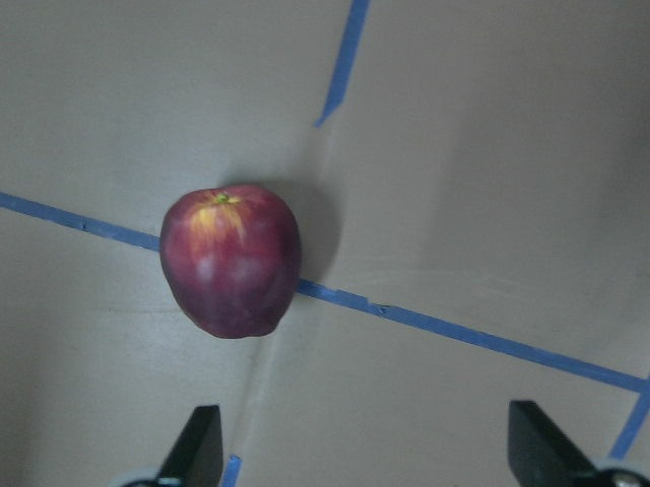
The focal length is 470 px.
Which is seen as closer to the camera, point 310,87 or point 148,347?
point 310,87

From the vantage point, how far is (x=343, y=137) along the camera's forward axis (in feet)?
0.926

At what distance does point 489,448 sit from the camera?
319 millimetres

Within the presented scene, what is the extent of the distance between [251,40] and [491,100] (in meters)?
0.143

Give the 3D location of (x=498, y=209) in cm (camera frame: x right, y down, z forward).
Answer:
(10.3, -2.0, 28.4)

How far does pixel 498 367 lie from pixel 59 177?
0.308 meters

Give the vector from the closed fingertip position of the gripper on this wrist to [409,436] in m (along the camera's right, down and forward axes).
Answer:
(0.044, 0.074, 0.161)

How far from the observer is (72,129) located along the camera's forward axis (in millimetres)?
294

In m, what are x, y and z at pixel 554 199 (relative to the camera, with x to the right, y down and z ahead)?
(0.135, -0.026, 0.280)

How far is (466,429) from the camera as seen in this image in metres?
0.317

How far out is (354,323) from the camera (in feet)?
1.007

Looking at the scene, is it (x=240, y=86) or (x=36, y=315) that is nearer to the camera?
(x=240, y=86)

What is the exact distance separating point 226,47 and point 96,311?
7.63 inches

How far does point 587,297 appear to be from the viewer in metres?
0.291

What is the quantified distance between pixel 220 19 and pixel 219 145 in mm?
72

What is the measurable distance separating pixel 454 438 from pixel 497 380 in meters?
0.050

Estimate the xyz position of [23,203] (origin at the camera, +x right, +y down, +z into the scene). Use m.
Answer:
(-0.198, -0.026, 0.307)

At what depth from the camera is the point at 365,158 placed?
0.284 m

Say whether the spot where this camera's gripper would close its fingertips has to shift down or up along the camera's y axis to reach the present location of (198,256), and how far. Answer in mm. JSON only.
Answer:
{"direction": "up", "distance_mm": 51}

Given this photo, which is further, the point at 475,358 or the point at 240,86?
the point at 475,358

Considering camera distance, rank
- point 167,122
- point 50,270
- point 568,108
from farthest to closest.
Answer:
point 50,270 > point 167,122 > point 568,108

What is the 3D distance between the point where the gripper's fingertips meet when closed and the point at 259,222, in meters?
0.118

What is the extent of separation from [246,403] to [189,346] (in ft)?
0.182

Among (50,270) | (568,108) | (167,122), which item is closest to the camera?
(568,108)

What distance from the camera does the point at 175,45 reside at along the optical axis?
0.279 m

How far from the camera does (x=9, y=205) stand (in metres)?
0.309

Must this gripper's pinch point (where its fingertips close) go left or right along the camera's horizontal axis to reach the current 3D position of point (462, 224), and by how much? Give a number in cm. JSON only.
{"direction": "right", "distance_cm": 7.1}
